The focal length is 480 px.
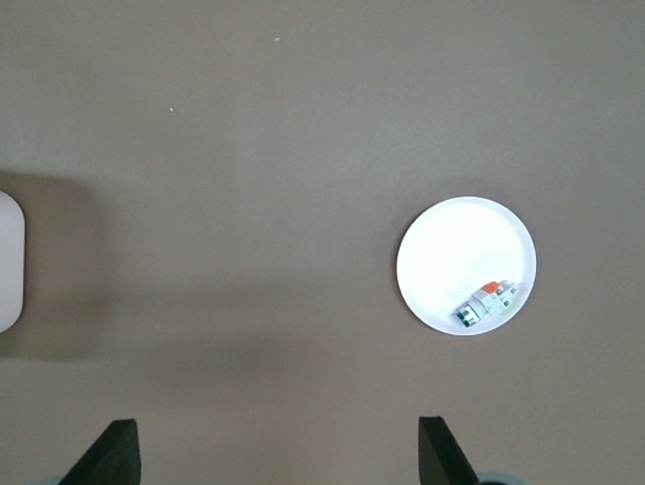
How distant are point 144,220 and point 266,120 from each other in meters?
0.214

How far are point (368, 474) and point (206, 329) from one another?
308 millimetres

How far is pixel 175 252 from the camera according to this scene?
64.5cm

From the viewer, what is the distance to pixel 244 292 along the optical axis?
64.9 centimetres

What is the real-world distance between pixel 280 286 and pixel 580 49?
50.5cm

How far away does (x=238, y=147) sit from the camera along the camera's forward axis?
63.6 cm

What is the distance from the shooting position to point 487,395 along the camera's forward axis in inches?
25.97

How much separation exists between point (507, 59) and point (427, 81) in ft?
0.354

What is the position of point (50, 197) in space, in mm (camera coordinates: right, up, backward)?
(-373, 62, -639)

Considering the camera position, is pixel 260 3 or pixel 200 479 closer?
pixel 260 3

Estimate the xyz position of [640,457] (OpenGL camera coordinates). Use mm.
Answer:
(448, -302, -666)

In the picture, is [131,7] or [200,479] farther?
[200,479]

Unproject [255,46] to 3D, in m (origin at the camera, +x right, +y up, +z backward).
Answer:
(-0.089, 0.259, -0.628)

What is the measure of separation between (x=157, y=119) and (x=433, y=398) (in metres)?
0.537

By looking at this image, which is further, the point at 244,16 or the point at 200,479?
the point at 200,479

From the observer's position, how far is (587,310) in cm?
65.2

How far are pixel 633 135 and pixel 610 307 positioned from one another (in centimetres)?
23.2

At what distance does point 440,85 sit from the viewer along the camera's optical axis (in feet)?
2.077

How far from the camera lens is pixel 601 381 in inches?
25.95

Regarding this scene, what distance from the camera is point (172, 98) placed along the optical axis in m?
0.632

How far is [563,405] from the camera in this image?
2.169 feet
